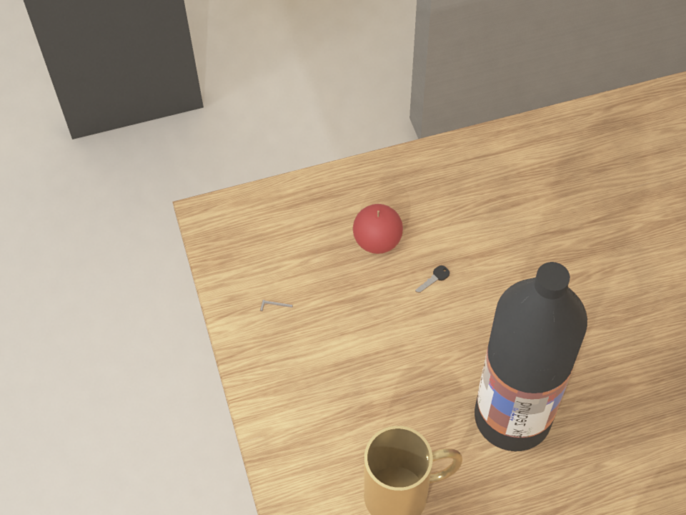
Input: Tell me if the point at (146,508) is beyond 0.9 metres from the camera.
Output: Yes.
Input: Say how much deeper the mug seen at (400,468) sits than the bottle seen at (529,359).
Output: Approx. 0.18 metres.
Input: What's the distance to the key seen at (436,277) from the camera position?
Output: Approx. 1.39 metres.
